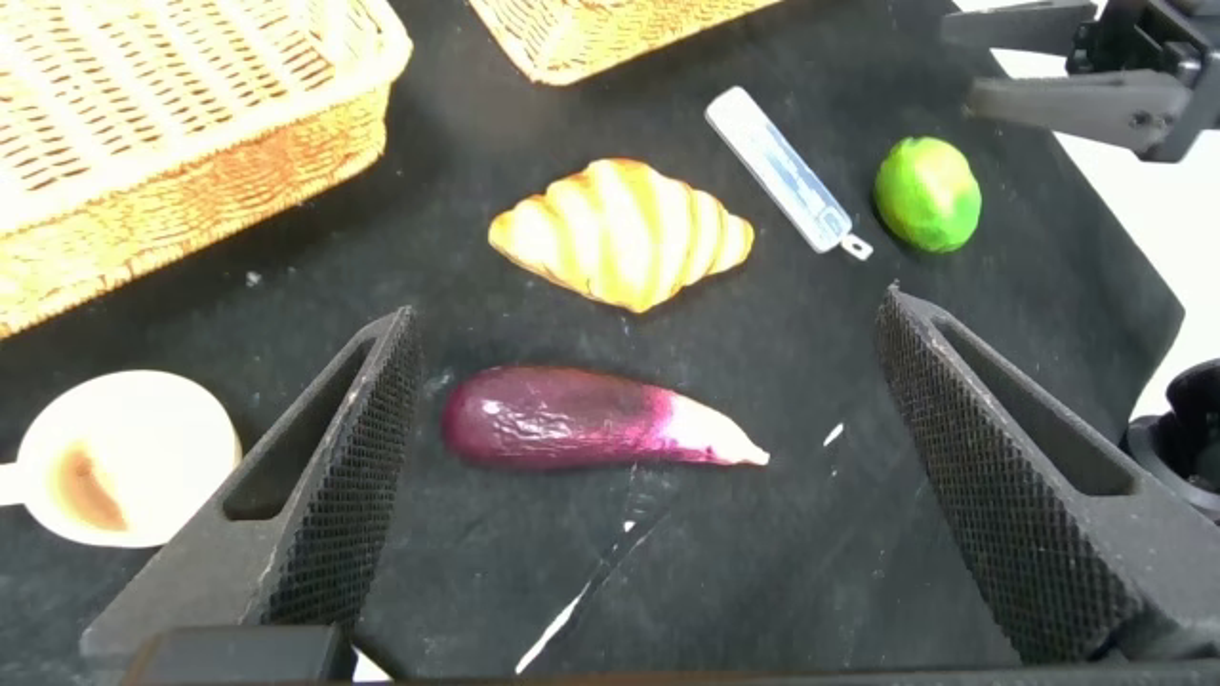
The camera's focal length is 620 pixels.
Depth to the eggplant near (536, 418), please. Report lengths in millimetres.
257 mm
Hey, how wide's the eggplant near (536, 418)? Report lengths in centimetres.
4.0 cm
